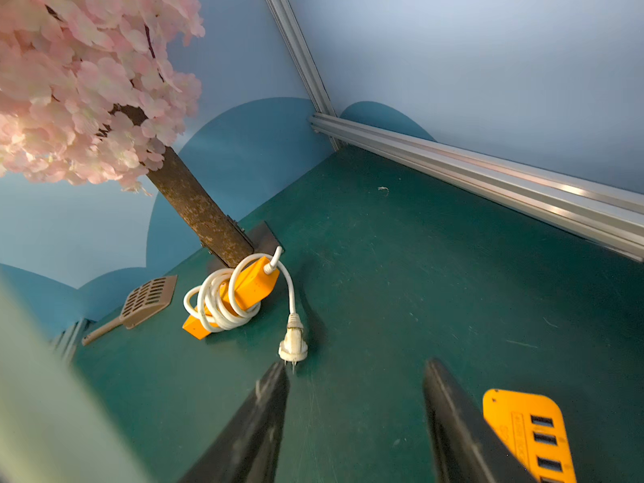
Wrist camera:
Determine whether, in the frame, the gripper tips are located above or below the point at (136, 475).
Above

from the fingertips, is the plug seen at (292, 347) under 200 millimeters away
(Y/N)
N

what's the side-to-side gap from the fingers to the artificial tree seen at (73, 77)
Left 296 millimeters

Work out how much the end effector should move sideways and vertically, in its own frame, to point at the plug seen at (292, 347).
Left 68 millimeters / down 167 millimeters

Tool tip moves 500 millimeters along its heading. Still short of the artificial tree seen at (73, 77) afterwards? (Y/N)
N

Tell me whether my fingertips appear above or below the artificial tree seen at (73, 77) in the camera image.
Below

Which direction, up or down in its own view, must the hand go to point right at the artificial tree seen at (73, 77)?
Up

